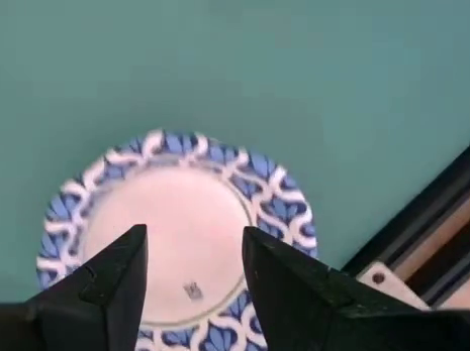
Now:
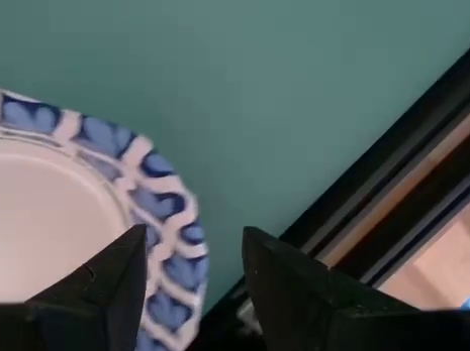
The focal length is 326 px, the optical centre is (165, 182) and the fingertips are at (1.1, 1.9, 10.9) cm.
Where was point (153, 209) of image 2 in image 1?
[282, 213]
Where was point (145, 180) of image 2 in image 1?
[280, 192]
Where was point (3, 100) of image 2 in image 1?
[209, 142]
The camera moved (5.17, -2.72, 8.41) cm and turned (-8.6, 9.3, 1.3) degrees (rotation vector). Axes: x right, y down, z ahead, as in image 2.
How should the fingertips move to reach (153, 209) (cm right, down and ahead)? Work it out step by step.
Same point in image 1: (282, 213)
Lens distortion: small
With the camera's turn undone = (282, 213) rotated by (8.6, -9.3, -1.3) degrees = (225, 162)
Disparity in x = 225 - 153 = 72 px
Pixels from centre = 225 - 165 = 60 px
Depth = (focal length * move right - pixels from centre * move ahead) / disparity = (326 * 5.17 - 60 * 8.41) / 72 = (1685.42 - 504.6) / 72 = 1180.82 / 72 = 16.4 cm
Right of the camera = (x - centre x) * depth / focal length = (153 - 165) * 16.4 / 326 = -0.6 cm
Down from the camera = (y - centre y) * depth / focal length = (209 - 182) * 16.4 / 326 = 1.4 cm
Offset = (right, down, depth) - fingertips = (-0.6, 1.4, 16.4) - (1.1, 1.9, 10.9) = (-1.7, -0.5, 5.5) cm
Would the fingertips close on that exact spot? no
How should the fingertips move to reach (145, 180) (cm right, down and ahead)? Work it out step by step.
Same point in image 1: (280, 192)
Lens distortion: small
With the camera's turn undone = (280, 192) rotated by (8.6, -9.3, -1.3) degrees = (223, 141)
Disparity in x = 223 - 145 = 78 px
Pixels from centre = 223 - 165 = 58 px
Depth = (focal length * move right - pixels from centre * move ahead) / disparity = (326 * 5.17 - 58 * 8.41) / 78 = (1685.42 - 487.78) / 78 = 1197.64 / 78 = 15.4 cm
Right of the camera = (x - centre x) * depth / focal length = (145 - 165) * 15.4 / 326 = -0.9 cm
Down from the camera = (y - centre y) * depth / focal length = (180 - 182) * 15.4 / 326 = -0.1 cm
Offset = (right, down, depth) - fingertips = (-0.9, -0.1, 15.4) - (1.1, 1.9, 10.9) = (-2.0, -2.0, 4.5) cm
Would the fingertips close on that exact spot? no
